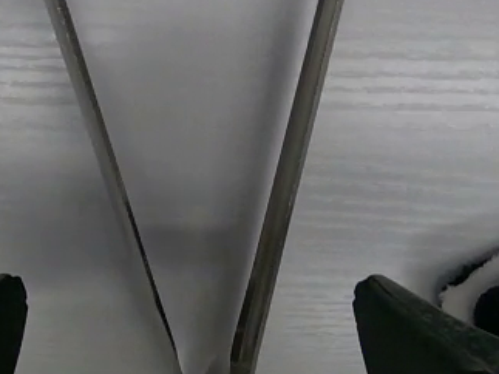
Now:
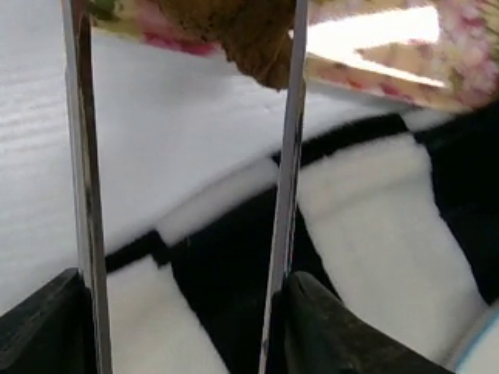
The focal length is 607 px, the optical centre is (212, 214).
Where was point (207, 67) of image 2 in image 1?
out of view
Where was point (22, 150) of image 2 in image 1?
out of view
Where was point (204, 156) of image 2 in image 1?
out of view
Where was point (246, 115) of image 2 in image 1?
out of view
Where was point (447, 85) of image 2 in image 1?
out of view
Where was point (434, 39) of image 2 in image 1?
out of view
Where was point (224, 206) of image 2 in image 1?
out of view
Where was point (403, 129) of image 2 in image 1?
out of view
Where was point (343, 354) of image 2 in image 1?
on the gripper
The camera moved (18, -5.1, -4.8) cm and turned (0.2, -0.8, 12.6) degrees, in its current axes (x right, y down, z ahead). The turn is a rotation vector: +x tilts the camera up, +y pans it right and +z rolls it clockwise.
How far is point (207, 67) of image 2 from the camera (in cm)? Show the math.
Same point in image 1: out of view, so can't triangulate
Estimated depth ≈ 25.0 cm
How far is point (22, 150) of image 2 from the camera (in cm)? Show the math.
Same point in image 1: out of view, so can't triangulate
Estimated depth ≈ 24.5 cm
